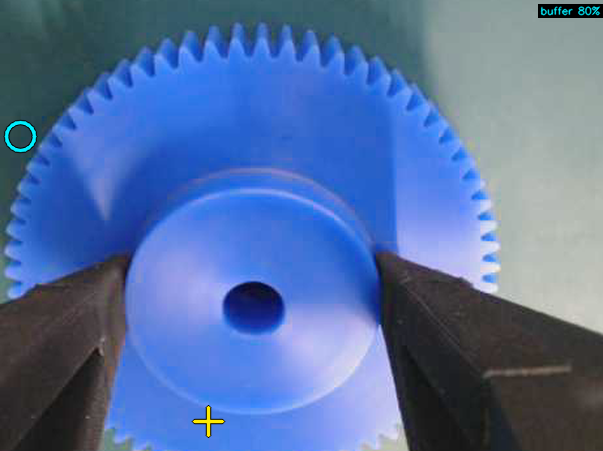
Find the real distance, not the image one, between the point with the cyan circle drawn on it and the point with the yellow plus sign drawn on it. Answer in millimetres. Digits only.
77

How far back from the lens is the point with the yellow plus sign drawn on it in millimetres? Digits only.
192

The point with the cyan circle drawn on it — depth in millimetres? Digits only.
176

